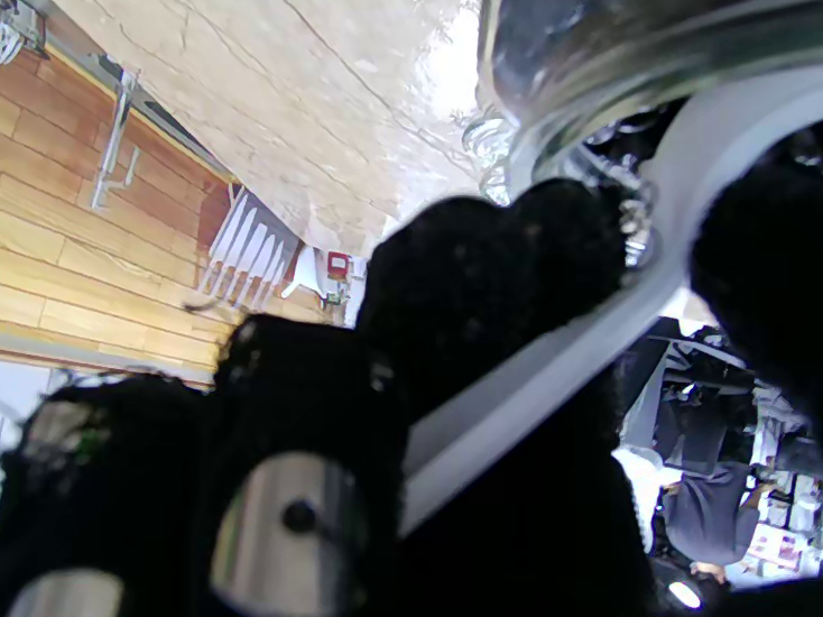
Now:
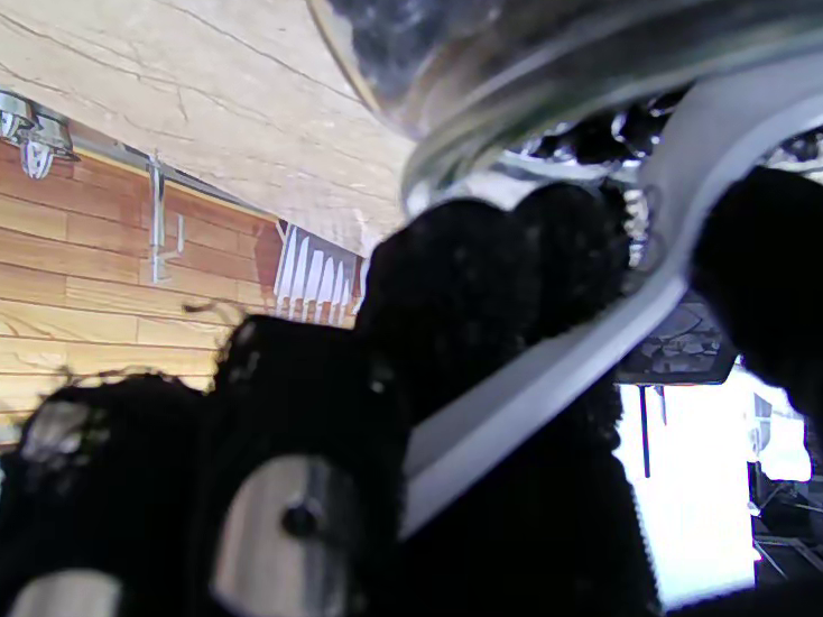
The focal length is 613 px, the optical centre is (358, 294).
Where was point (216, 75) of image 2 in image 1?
[234, 11]
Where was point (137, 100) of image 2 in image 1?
[142, 11]
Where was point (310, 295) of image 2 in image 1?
[243, 265]
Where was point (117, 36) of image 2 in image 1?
out of view
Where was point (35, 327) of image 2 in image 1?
out of view
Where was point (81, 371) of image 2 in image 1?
out of view
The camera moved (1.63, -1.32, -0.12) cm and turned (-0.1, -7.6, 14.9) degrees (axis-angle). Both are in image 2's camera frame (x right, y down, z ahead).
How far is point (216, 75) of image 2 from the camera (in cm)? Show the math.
Same point in image 1: (234, 11)
Lens distortion: small
Without the rotation = (234, 11) rotated by (0.1, 7.6, -14.9) degrees = (249, 47)
Disparity in x = 249 − 216 = 33 px
Pixels from centre = 249 − 358 = -109 px
Depth = (focal length × move right − pixels from centre × move ahead) / disparity = (613 × 1.63 − (-109) × (-0.12)) / 33 = (999.19 − 13.08) / 33 = 986.11 / 33 = 29.9 cm
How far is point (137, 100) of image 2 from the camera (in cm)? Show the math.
Same point in image 1: (142, 11)
Lens distortion: small
Without the rotation = (142, 11) rotated by (0.1, 7.6, -14.9) degrees = (167, 74)
Disparity in x = 167 − 137 = 30 px
Pixels from centre = 167 − 358 = -191 px
Depth = (focal length × move right − pixels from centre × move ahead) / disparity = (613 × 1.63 − (-191) × (-0.12)) / 30 = (999.19 − 22.92) / 30 = 976.27 / 30 = 32.5 cm
